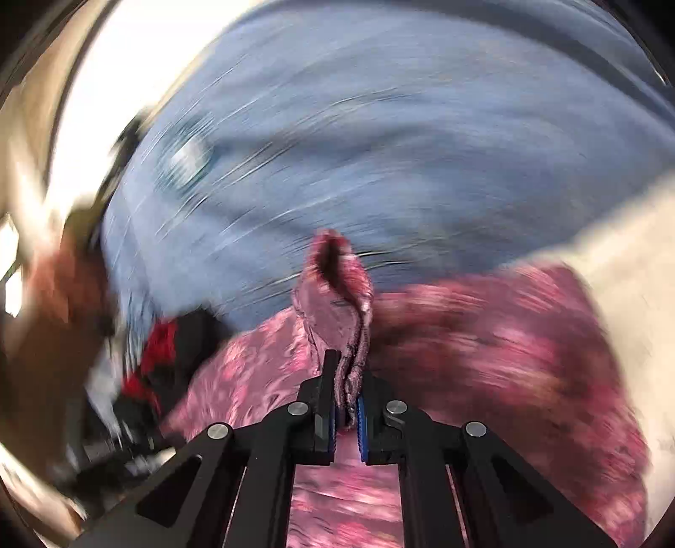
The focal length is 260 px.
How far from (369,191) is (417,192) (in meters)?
0.039

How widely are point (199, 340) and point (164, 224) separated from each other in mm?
179

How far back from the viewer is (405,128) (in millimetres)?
176

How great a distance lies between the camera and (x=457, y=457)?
0.057 m

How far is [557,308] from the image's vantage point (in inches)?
5.66

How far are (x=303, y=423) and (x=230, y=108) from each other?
11.05 inches

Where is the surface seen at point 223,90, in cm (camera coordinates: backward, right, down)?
(-20.9, -12.2, -19.9)

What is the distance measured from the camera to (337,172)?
0.692 ft

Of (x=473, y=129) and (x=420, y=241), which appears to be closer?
(x=473, y=129)

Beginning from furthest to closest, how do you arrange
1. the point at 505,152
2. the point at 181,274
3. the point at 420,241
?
the point at 181,274 > the point at 420,241 > the point at 505,152

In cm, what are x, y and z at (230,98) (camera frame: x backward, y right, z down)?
(-21.0, -11.1, -18.4)

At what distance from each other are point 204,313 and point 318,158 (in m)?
0.267

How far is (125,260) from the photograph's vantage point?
1.266 ft

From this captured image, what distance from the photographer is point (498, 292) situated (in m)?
0.186

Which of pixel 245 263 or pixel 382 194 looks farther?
pixel 245 263

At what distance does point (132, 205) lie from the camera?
329 millimetres

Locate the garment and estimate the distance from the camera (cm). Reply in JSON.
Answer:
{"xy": [506, 350], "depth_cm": 15.1}

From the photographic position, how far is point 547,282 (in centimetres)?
16.3
